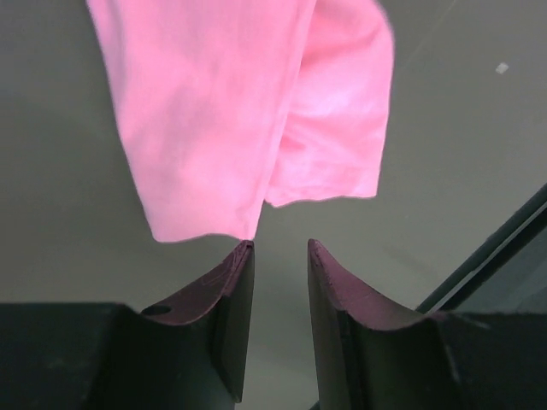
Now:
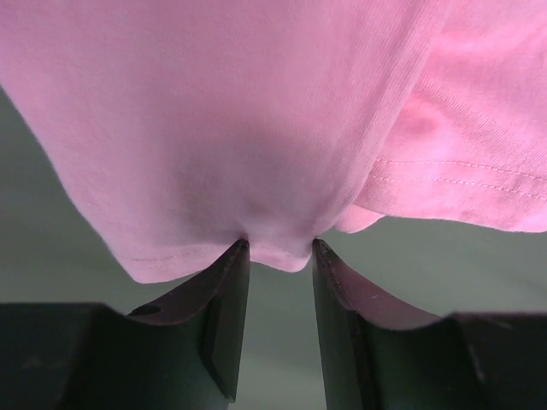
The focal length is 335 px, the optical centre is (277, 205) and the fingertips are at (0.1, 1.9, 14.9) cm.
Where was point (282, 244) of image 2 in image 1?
[242, 218]
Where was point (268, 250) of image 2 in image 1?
[234, 223]
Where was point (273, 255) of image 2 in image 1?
[237, 227]
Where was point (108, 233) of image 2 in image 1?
[144, 196]
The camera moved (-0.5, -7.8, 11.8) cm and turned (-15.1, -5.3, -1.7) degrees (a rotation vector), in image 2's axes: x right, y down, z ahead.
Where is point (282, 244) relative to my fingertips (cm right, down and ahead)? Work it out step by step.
Same point in image 1: (242, 218)
Lens distortion: small
Without the rotation = (242, 218) rotated by (15.1, 5.3, 1.7) degrees = (274, 128)
Parallax in y = 128 − 244 = -116 px
Pixels from centre = 128 − 205 = -77 px
Depth = (focal length × move down − pixels from centre × move ahead) ÷ parallax = (335 × (-7.8) − (-77) × 11.8) ÷ (-116) = (-2613 − (-908.6)) ÷ (-116) = -1704.4 ÷ (-116) = 14.7 cm
Right of the camera = (x − centre x) × depth ÷ focal length = (282 − 277) × 14.7 ÷ 335 = 0.2 cm
Down from the camera = (y − centre y) × depth ÷ focal length = (244 − 205) × 14.7 ÷ 335 = 1.7 cm
Offset = (right, down, depth) − fingertips = (0.2, 1.7, 14.7) − (0.1, 1.9, 14.9) = (0.1, -0.2, -0.2) cm
Would the fingertips close on that exact spot? yes
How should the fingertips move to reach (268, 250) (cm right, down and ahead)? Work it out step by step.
Same point in image 1: (234, 223)
Lens distortion: small
Without the rotation = (234, 223) rotated by (15.1, 5.3, 1.7) degrees = (266, 133)
Parallax in y = 133 − 250 = -117 px
Pixels from centre = 133 − 205 = -72 px
Depth = (focal length × move down − pixels from centre × move ahead) ÷ parallax = (335 × (-7.8) − (-72) × 11.8) ÷ (-117) = (-2613 − (-849.6)) ÷ (-117) = -1763.4 ÷ (-117) = 15.1 cm
Right of the camera = (x − centre x) × depth ÷ focal length = (268 − 277) × 15.1 ÷ 335 = -0.4 cm
Down from the camera = (y − centre y) × depth ÷ focal length = (250 − 205) × 15.1 ÷ 335 = 2.0 cm
Offset = (right, down, depth) − fingertips = (-0.4, 2.0, 15.1) − (0.1, 1.9, 14.9) = (-0.5, 0.1, 0.2) cm
Would the fingertips close on that exact spot? yes
